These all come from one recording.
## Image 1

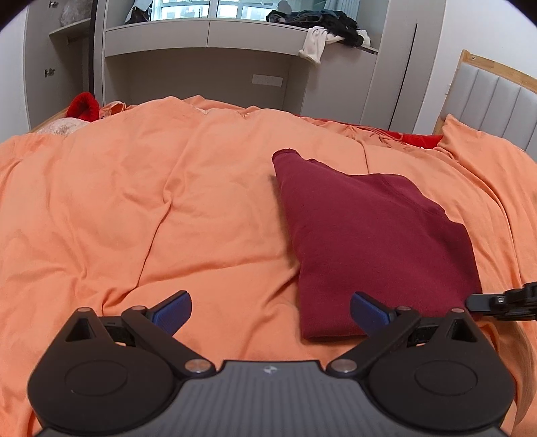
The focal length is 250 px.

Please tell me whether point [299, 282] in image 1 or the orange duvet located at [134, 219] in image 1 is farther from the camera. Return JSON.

{"value": "orange duvet located at [134, 219] in image 1"}

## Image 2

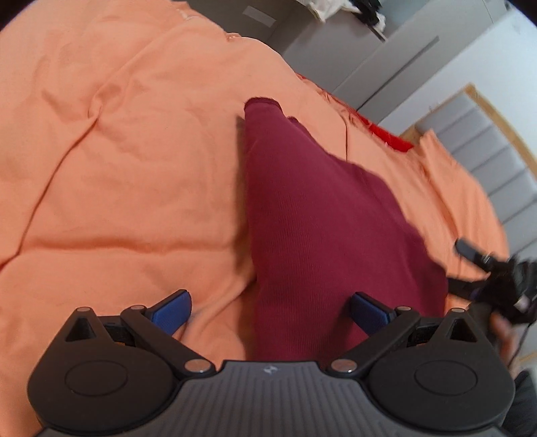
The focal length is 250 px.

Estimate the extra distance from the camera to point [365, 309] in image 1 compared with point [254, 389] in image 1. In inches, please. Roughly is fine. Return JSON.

{"value_in": 3}

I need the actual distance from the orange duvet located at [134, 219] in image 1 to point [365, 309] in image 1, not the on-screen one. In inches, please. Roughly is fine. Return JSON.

{"value_in": 12}

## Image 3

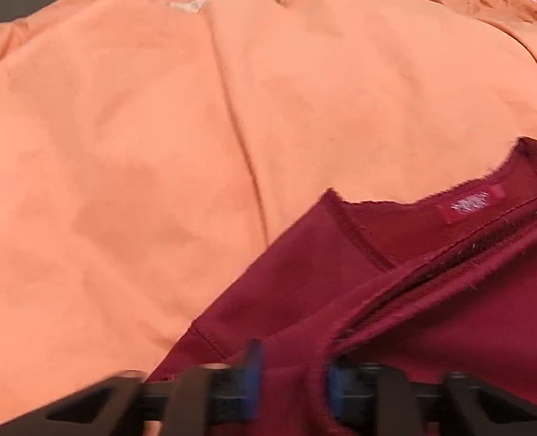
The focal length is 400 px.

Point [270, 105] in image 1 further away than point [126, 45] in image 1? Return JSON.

{"value": true}

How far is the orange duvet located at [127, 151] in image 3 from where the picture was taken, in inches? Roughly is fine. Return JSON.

{"value_in": 10}

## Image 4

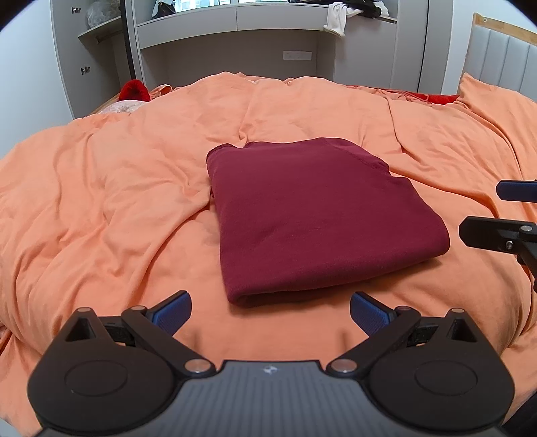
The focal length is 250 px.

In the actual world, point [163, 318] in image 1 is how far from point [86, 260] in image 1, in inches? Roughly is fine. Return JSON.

{"value_in": 8}

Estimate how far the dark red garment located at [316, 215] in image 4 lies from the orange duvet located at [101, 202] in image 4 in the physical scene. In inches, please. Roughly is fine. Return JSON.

{"value_in": 13}

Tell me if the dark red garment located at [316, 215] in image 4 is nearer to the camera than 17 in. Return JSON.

{"value": true}

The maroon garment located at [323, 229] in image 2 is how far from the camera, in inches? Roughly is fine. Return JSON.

{"value_in": 7}

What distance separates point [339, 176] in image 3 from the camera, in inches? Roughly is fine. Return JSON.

{"value_in": 10}

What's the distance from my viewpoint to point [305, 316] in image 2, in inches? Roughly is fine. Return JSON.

{"value_in": 6}

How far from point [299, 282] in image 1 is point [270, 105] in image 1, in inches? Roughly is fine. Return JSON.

{"value_in": 83}

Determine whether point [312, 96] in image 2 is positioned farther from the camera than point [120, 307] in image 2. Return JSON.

{"value": true}

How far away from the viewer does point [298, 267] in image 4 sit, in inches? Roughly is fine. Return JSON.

{"value_in": 7}

